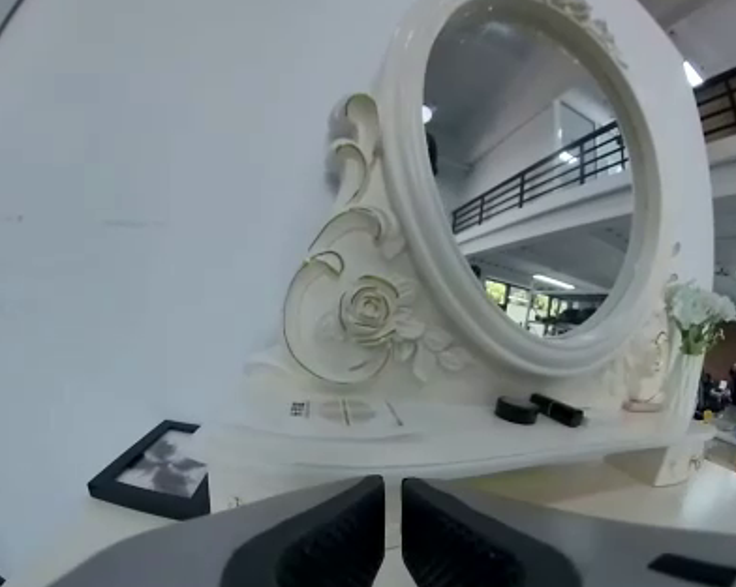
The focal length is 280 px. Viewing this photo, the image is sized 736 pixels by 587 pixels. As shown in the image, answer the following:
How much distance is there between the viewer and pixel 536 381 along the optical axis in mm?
323

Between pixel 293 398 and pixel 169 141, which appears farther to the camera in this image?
pixel 169 141

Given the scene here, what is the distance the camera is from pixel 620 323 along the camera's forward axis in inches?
13.32

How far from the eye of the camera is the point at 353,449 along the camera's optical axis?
0.578 ft

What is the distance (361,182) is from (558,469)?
18.11 inches

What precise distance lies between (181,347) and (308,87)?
356 millimetres

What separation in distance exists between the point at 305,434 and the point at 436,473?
9.7cm

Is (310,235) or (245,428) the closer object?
(245,428)

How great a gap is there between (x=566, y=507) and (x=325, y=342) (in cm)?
33.5

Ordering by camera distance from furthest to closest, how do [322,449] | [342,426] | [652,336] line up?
[652,336], [342,426], [322,449]

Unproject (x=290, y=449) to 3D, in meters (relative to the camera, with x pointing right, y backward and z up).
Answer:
(-0.052, -0.164, -0.100)

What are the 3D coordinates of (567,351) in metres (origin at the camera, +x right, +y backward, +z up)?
(0.264, -0.316, -0.070)

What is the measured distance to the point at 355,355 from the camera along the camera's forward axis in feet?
0.929

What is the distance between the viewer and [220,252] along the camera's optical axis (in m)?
0.316

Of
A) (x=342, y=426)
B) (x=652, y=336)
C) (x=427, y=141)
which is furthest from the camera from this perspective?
(x=652, y=336)

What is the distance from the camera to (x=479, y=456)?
0.182 meters

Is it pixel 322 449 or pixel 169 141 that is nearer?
pixel 322 449

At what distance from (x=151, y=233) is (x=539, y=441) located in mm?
488

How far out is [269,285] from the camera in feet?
1.051

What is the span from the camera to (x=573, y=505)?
22.4 cm

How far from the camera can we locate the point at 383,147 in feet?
0.930

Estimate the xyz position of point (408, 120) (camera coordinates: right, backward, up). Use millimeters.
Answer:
(40, -285, 186)

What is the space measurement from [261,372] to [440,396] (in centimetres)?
19.7
